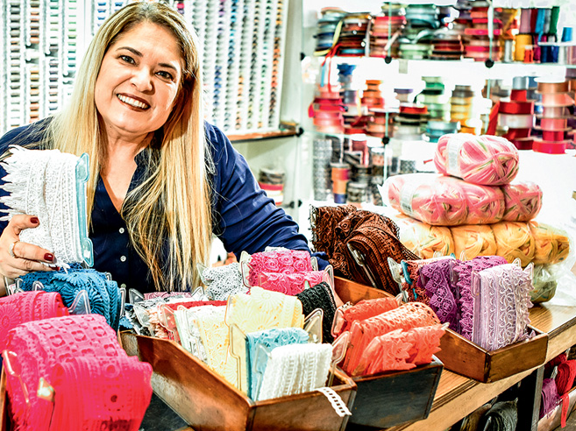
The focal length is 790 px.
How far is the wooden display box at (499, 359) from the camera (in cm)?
163.6
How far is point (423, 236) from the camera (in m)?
2.063
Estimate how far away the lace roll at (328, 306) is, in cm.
147.4
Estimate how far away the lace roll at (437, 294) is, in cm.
166.3
